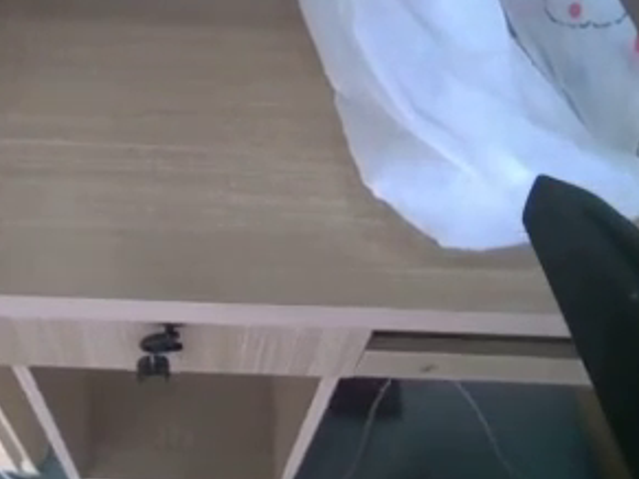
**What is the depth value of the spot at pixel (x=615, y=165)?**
Its depth is about 49.3 cm.

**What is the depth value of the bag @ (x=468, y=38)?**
Its depth is about 49.0 cm.

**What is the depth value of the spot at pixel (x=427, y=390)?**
Its depth is about 123.9 cm.

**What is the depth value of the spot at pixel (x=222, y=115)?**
Its depth is about 54.8 cm.

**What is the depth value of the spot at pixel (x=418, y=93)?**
Its depth is about 48.7 cm.

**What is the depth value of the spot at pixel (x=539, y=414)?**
Its depth is about 124.5 cm.

